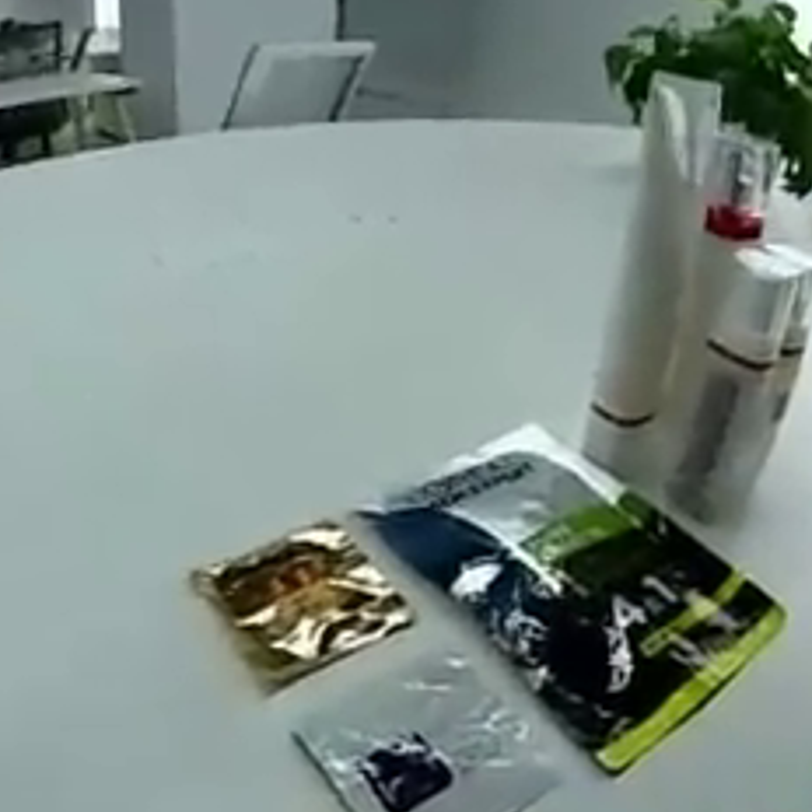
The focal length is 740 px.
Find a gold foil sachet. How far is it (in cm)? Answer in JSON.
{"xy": [302, 600], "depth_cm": 27.3}
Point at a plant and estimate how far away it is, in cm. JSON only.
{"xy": [782, 92], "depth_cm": 71.8}
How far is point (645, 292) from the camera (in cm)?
27.7
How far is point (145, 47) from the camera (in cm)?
251.9
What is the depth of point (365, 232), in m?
0.624
